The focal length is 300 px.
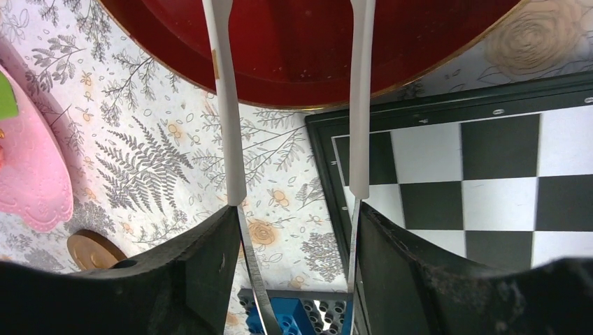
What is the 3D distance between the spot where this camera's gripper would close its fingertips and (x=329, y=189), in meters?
0.06

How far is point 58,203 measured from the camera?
37.7 centimetres

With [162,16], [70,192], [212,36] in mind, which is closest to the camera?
[212,36]

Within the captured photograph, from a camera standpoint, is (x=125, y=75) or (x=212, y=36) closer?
(x=212, y=36)

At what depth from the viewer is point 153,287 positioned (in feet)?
0.20

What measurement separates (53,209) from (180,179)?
0.754ft

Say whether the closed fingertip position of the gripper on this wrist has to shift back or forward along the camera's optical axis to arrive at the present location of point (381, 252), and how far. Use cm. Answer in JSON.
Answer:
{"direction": "back", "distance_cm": 5.1}

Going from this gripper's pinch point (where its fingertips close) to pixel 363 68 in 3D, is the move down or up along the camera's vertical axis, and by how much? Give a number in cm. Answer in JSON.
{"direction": "up", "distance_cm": 6.0}

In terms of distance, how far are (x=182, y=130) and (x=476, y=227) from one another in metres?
0.23

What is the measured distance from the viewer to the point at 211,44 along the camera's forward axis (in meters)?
0.12

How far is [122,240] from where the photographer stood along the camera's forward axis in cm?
38.5

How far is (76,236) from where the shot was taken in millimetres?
403

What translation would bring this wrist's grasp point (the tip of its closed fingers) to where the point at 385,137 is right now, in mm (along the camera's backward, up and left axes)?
(-28, 38, -51)

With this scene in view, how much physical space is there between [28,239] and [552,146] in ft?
2.23

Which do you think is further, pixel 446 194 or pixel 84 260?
pixel 84 260

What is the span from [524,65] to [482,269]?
13.6cm

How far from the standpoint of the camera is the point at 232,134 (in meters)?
0.13

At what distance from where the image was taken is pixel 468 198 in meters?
0.18

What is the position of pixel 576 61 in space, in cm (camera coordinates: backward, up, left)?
(-14.6, 5.4, -13.5)

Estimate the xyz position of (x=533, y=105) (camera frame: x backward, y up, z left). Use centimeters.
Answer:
(-14.3, 3.1, -11.2)

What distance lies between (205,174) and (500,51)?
233mm

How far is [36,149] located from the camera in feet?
1.14

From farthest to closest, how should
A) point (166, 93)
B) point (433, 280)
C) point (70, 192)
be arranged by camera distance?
point (70, 192)
point (166, 93)
point (433, 280)

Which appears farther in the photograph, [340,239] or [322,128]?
[340,239]

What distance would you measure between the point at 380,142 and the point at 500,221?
8.4 centimetres

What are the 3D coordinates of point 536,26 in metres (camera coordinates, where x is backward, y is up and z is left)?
(-0.145, 0.070, -0.115)

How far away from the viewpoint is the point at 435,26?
156mm
